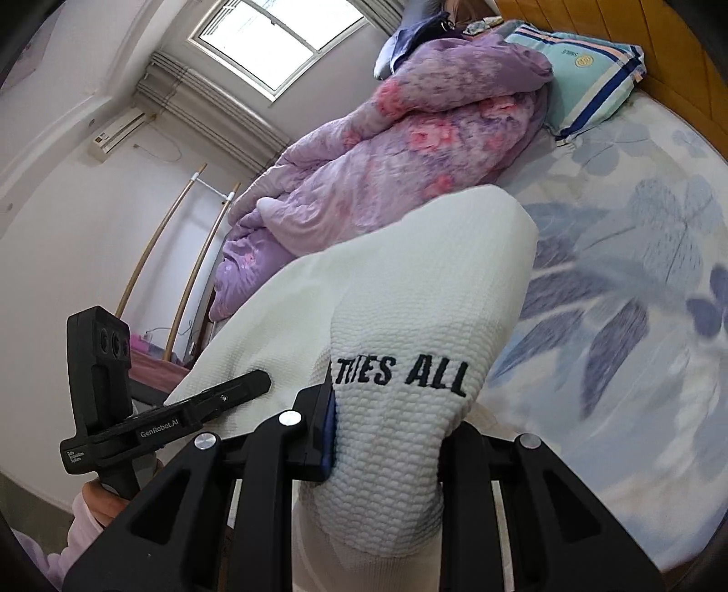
Let me know the depth of point (565, 371).
approx. 0.32 m
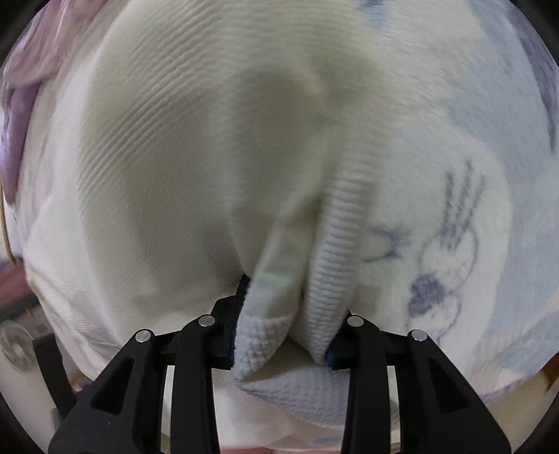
Let me know the depth of point (225, 233).
approx. 0.09 m
